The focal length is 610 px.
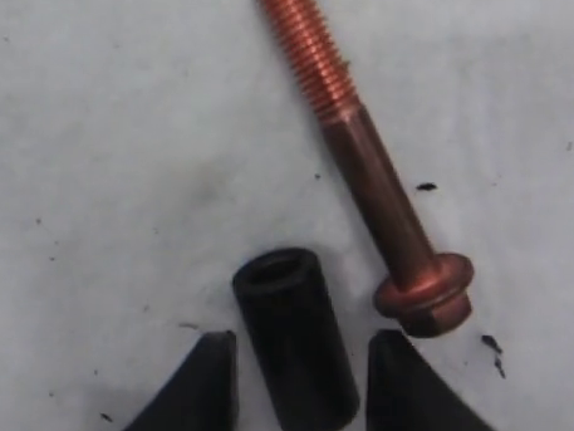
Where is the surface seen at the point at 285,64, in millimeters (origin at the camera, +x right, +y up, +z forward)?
(0, 29, 119)

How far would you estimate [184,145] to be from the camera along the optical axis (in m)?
0.124

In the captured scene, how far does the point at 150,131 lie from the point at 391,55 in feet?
0.164

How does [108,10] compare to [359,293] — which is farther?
[359,293]

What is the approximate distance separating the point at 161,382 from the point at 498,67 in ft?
0.330

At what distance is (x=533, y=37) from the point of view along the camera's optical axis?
11.9 centimetres

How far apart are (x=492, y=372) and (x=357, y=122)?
73 millimetres

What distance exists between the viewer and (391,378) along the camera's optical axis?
94 mm

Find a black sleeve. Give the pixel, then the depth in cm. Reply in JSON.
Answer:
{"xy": [294, 344], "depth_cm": 12.4}

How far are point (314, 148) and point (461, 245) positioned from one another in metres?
0.039

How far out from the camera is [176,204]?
12.8 centimetres

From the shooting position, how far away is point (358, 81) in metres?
0.120

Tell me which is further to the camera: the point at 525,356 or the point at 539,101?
the point at 525,356

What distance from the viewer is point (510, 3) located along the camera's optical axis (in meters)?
0.116

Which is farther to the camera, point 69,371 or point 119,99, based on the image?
point 69,371

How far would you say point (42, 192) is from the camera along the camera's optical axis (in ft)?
0.414

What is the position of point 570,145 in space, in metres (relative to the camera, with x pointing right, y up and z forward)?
(0.059, 0.015, 0.127)

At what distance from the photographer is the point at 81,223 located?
0.129 m
